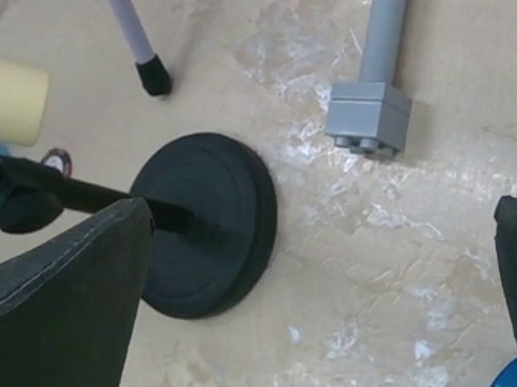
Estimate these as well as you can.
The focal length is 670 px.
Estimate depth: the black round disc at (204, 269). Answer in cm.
38.6

